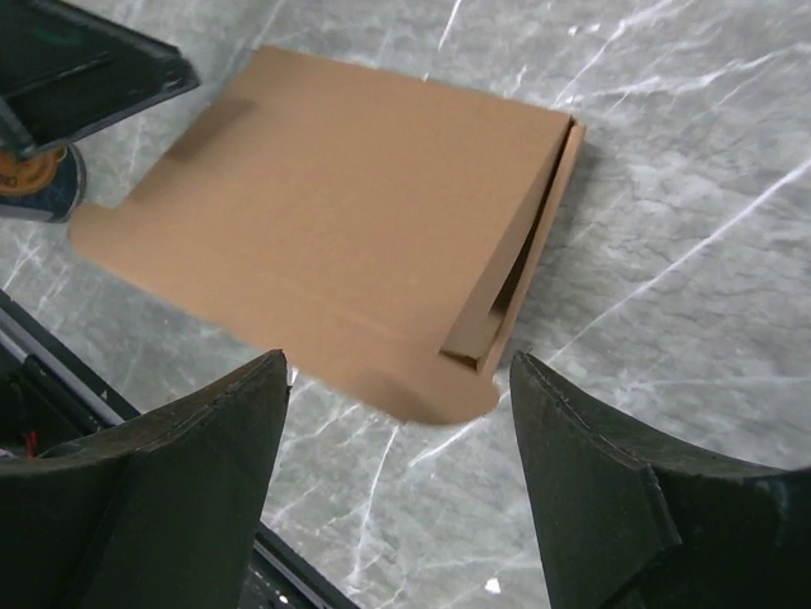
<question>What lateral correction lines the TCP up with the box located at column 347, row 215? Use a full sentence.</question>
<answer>Centering the tool tip on the box located at column 347, row 215 calls for a sideways translation of 2.5 cm left.</answer>
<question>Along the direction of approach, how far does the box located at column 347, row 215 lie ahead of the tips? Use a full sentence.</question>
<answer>Looking down the gripper's axis, the fingertips are behind the box located at column 347, row 215 by 8.9 cm.</answer>
